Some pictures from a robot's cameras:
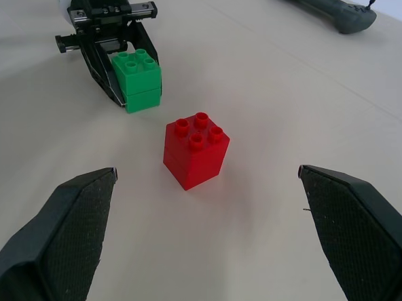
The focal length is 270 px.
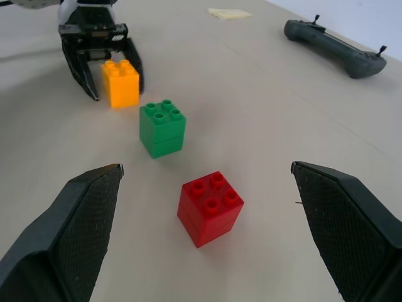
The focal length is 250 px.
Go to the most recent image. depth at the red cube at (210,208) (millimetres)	156
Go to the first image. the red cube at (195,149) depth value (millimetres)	167
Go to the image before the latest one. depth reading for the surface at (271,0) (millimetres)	519
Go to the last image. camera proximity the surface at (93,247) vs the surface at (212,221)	surface at (93,247)
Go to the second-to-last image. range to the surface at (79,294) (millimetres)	68
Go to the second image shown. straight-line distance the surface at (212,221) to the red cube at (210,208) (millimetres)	9
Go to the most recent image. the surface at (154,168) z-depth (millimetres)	220
